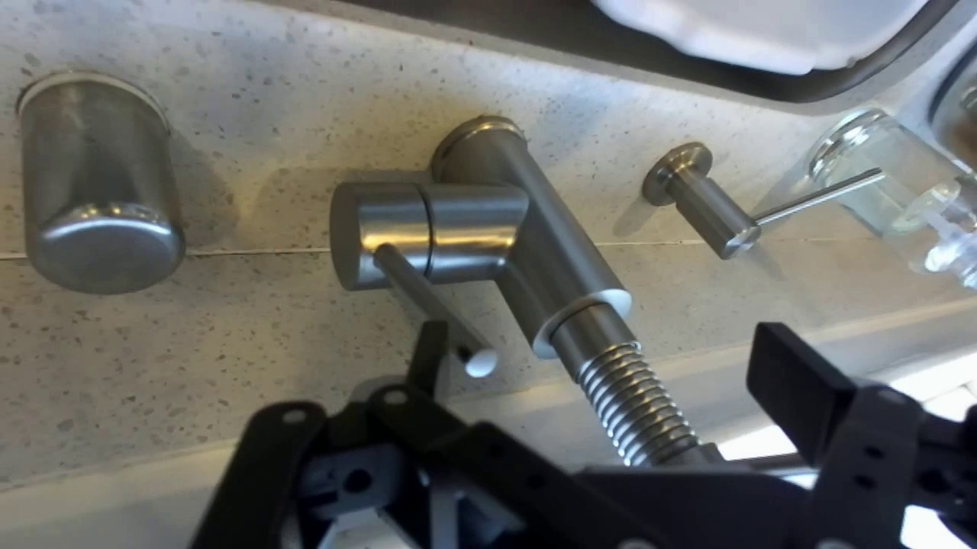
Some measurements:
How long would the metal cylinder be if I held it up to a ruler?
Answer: Approx. 77 millimeters
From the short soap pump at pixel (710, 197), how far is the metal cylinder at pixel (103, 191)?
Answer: Approx. 323 millimeters
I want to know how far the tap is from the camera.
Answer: Approx. 240 millimeters
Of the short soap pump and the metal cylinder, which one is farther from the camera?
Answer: The short soap pump
